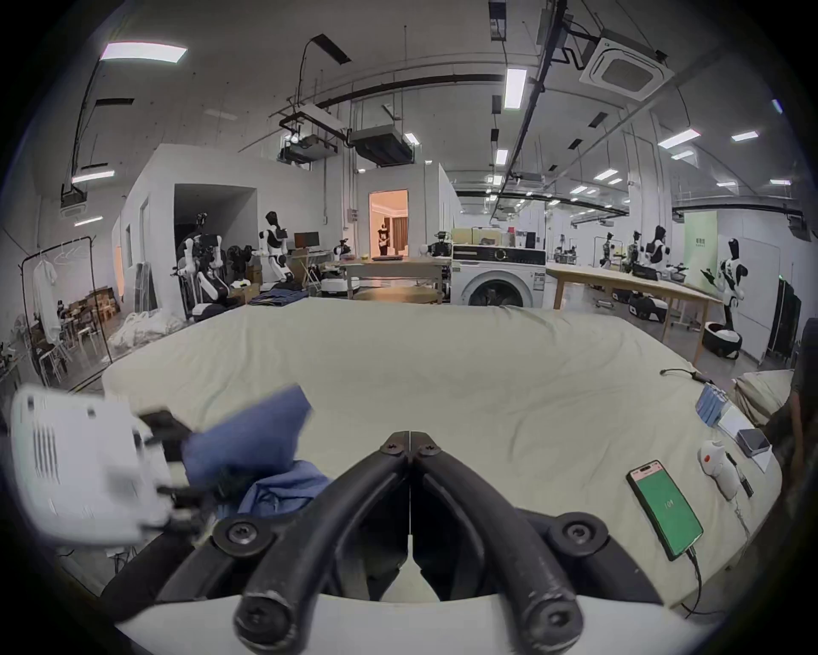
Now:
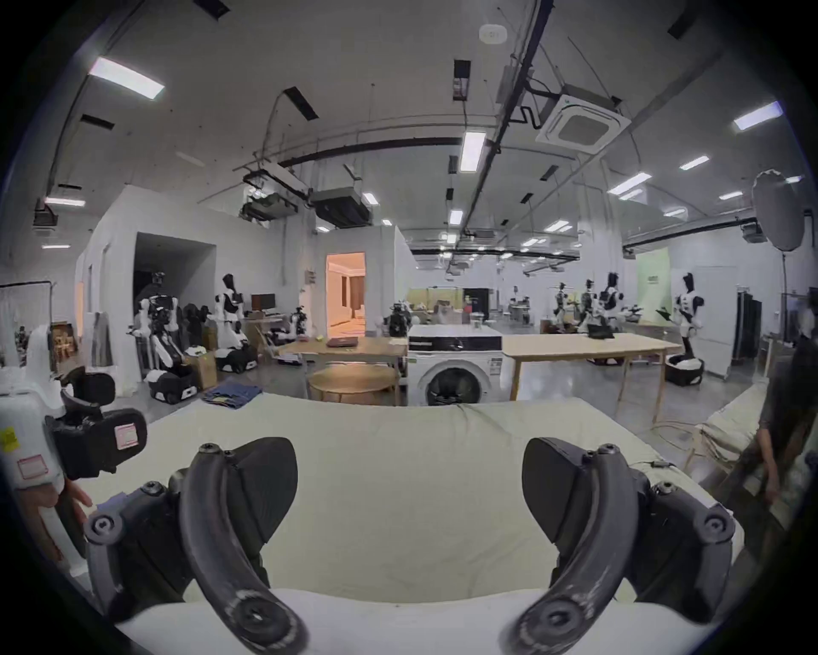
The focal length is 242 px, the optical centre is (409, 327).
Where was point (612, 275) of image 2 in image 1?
[660, 228]
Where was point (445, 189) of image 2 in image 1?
[489, 129]
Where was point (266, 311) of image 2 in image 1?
[310, 248]
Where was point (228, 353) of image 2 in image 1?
[273, 286]
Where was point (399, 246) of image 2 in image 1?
[443, 183]
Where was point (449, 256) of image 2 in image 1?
[495, 199]
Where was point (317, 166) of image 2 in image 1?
[354, 107]
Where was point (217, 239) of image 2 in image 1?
[256, 182]
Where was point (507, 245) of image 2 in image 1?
[555, 192]
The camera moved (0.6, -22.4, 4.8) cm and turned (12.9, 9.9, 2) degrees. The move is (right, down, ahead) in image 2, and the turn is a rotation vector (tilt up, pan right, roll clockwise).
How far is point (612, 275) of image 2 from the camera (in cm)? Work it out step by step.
Match in image 1: (660, 228)
Lens distortion: too large to triangulate
Depth ≈ 310.4 cm
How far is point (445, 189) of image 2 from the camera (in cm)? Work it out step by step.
Match in image 1: (489, 129)
Lens distortion: too large to triangulate
Depth ≈ 755.5 cm
